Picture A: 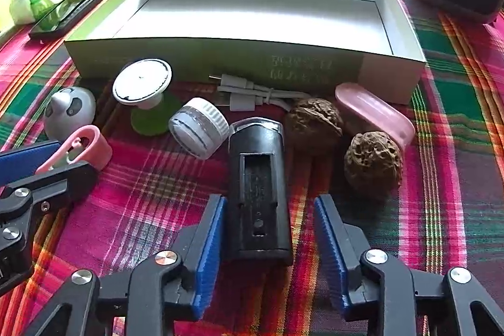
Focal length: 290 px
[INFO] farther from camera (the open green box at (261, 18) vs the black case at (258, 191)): open green box
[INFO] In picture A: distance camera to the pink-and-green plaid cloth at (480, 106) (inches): 6.6
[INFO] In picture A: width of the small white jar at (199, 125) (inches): 1.0
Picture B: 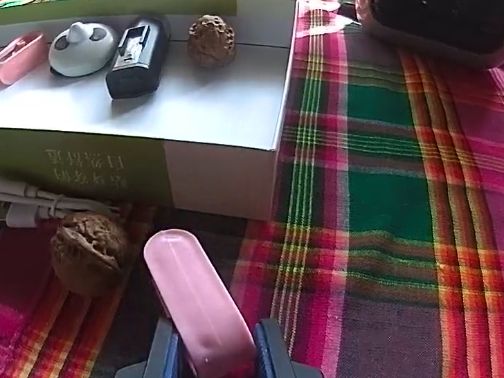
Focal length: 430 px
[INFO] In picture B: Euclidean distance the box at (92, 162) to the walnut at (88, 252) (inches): 1.6
